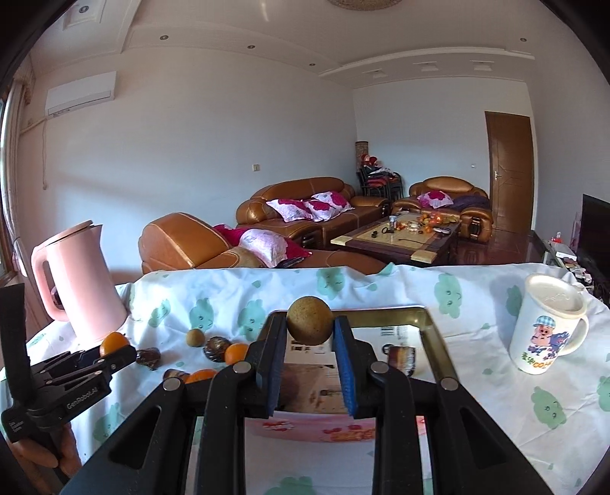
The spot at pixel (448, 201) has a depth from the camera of 9.6 ft.
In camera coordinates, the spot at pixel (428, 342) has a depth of 0.8 ft.
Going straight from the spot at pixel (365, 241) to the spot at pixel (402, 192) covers 10.0 ft.
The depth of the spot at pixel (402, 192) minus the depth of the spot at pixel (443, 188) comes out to 2.8 ft.
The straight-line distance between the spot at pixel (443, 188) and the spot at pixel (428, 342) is 12.6 ft.
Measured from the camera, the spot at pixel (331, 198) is 10.1 ft away.
